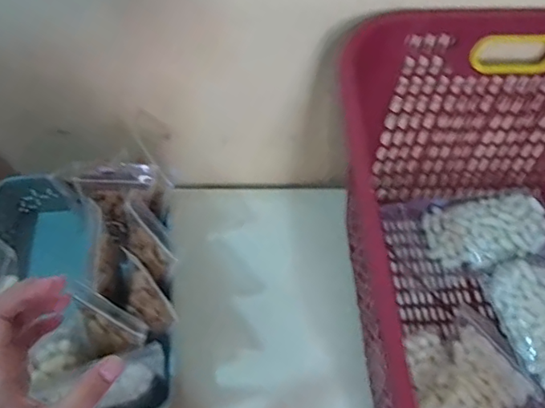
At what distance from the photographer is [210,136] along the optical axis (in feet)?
2.609

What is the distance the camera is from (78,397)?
0.992ft

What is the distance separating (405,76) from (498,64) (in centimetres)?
10.4

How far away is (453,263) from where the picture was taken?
0.771 meters

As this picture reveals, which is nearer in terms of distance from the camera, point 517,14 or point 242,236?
point 517,14

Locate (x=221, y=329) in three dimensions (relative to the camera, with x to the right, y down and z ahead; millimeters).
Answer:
(-67, 162, 703)

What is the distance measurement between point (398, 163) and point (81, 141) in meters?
0.448

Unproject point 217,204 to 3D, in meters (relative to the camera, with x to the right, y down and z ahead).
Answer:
(-0.082, 0.001, 0.803)

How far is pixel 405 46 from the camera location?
1.968 feet

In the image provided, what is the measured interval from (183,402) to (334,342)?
206 mm

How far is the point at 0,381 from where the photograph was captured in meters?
0.296

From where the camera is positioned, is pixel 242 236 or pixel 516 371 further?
pixel 242 236

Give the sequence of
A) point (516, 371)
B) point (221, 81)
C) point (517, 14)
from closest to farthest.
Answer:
point (517, 14) < point (516, 371) < point (221, 81)

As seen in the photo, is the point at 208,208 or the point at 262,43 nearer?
the point at 262,43

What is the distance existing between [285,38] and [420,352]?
42.8 cm

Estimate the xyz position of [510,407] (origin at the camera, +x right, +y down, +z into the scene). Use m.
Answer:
(0.273, 0.235, 0.645)

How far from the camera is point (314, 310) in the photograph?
735 mm

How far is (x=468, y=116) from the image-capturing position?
2.320 ft

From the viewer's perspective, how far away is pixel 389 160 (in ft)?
2.519

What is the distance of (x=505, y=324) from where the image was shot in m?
0.722

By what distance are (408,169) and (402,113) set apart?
4.19 inches

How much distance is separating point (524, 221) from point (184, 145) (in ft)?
1.615

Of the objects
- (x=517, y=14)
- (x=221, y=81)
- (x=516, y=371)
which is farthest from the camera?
(x=221, y=81)
